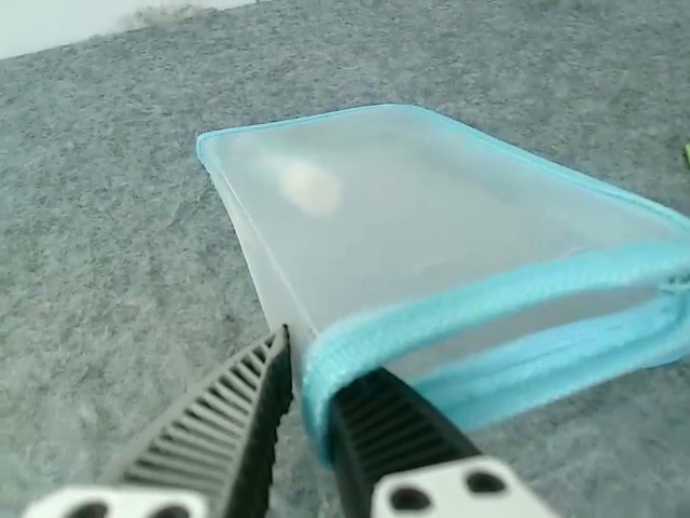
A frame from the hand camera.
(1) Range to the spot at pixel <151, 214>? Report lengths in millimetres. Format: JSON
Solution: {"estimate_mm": 255}
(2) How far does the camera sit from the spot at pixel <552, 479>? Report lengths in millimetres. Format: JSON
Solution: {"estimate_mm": 181}
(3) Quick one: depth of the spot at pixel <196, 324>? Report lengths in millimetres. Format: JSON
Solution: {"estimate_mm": 220}
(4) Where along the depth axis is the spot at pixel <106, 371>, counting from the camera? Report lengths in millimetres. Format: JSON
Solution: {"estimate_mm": 209}
